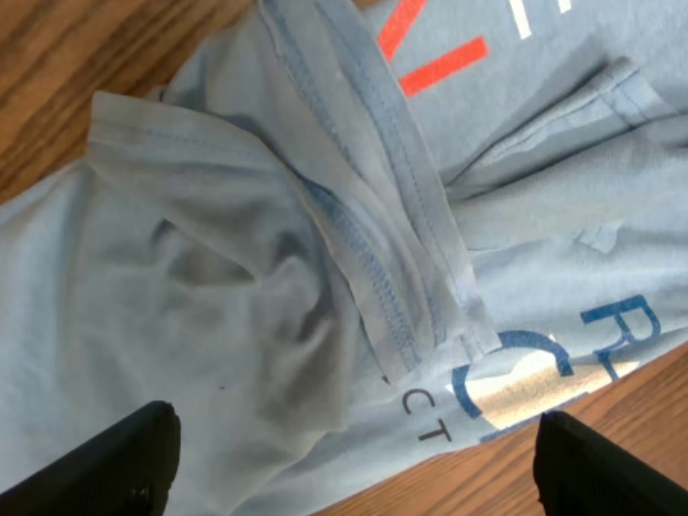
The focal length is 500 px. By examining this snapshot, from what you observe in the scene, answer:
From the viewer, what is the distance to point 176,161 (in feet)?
0.514

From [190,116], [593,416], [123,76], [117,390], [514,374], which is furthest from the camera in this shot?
[593,416]

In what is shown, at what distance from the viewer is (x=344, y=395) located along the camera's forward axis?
0.188 metres

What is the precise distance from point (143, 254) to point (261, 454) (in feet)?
0.359

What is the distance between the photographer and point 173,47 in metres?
0.170

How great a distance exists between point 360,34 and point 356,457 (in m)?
0.181

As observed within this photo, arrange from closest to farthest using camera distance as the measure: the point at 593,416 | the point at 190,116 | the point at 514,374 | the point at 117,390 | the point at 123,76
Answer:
the point at 190,116 < the point at 123,76 < the point at 117,390 < the point at 514,374 < the point at 593,416

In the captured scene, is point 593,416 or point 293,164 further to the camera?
point 593,416

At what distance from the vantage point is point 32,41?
0.542ft

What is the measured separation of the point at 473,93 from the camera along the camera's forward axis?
0.174m

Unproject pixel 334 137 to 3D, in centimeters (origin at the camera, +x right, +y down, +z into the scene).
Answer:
(-0.3, -3.7, 15.2)

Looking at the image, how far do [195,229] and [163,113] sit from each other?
3.7 cm

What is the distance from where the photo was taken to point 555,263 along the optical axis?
0.209m

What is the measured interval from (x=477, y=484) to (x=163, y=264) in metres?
0.203

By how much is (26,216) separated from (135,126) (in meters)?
0.051

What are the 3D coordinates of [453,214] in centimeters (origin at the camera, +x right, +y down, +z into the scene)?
(4.0, -1.6, 18.0)

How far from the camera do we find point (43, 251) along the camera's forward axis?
169 mm

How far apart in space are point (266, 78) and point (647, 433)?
27.1cm

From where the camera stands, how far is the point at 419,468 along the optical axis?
0.255m

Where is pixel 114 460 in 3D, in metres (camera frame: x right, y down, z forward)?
(-0.034, 0.030, 0.073)

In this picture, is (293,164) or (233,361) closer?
(293,164)

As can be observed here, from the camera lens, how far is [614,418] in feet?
0.848

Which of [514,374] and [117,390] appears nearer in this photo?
[117,390]
